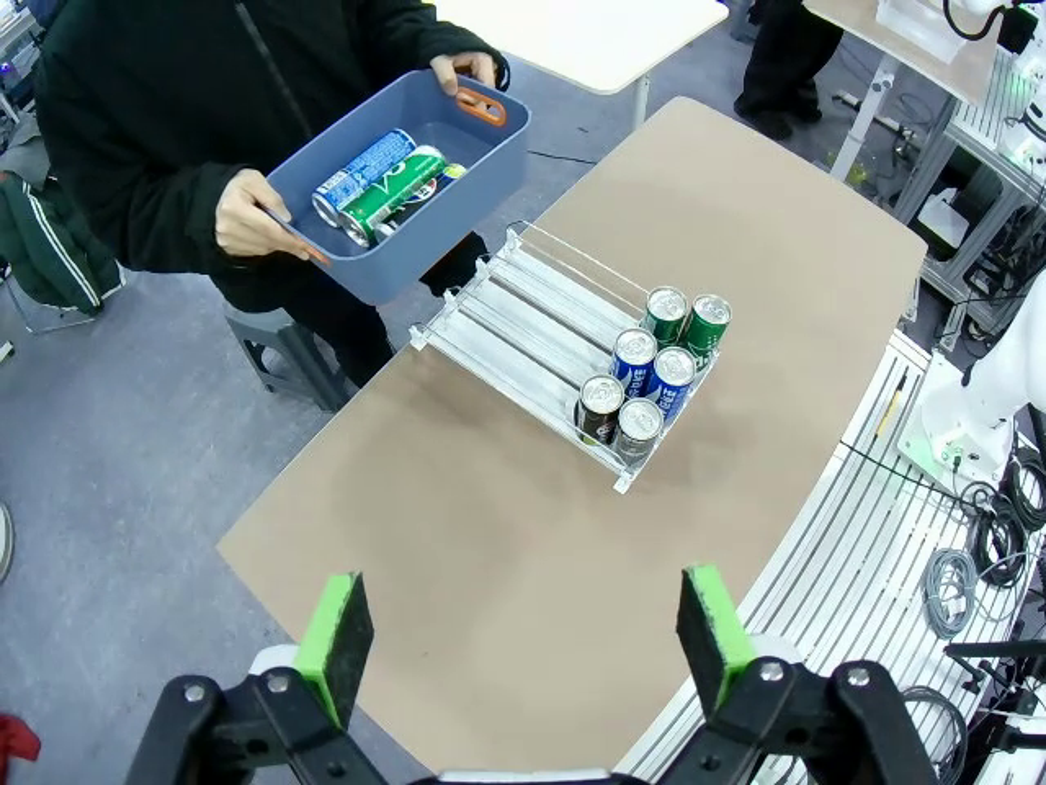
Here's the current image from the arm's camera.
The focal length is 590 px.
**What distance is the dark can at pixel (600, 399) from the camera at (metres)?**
About 0.682 m

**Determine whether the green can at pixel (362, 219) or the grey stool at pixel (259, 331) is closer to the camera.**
The green can

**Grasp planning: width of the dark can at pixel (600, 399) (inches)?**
About 1.9 in

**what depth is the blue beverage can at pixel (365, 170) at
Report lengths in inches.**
About 26.0 in

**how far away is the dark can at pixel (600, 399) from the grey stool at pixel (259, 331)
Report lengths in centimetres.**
About 113.5 cm

